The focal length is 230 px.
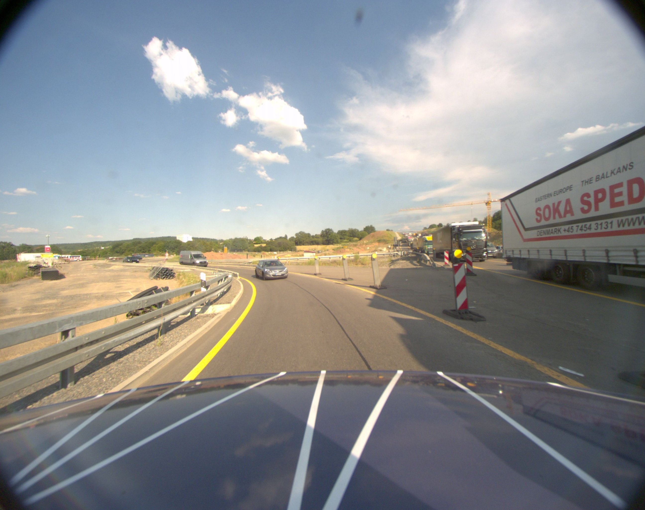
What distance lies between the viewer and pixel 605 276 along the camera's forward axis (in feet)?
21.0

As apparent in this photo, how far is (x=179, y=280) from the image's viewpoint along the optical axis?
76.5 feet

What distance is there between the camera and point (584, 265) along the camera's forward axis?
684 centimetres

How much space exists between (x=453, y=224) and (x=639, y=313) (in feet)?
68.5

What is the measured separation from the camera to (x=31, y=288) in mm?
19831

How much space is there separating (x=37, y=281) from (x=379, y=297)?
3438 centimetres

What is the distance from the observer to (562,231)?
25.2ft

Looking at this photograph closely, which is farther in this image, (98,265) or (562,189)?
(98,265)

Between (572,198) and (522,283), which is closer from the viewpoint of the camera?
(572,198)

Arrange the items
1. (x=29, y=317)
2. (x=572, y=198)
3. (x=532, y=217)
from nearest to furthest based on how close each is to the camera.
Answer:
(x=572, y=198)
(x=532, y=217)
(x=29, y=317)

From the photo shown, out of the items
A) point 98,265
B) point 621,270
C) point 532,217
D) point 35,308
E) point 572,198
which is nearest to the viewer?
point 621,270

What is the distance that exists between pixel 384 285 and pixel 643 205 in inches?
311

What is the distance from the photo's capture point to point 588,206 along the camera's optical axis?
6587mm

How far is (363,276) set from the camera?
15.8 meters

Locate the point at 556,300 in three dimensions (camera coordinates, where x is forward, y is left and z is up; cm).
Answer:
(661, -678, -126)

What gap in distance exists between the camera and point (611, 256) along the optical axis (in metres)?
5.94

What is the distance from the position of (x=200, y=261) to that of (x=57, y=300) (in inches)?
764

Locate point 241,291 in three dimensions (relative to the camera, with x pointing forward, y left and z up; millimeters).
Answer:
(11720, 4270, -1756)

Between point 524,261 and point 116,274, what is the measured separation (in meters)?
39.7

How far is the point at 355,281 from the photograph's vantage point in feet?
44.5

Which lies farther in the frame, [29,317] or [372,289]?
[29,317]

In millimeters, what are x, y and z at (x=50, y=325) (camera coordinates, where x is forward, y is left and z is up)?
(9580, 11562, -2874)

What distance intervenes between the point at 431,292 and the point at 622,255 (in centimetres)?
477
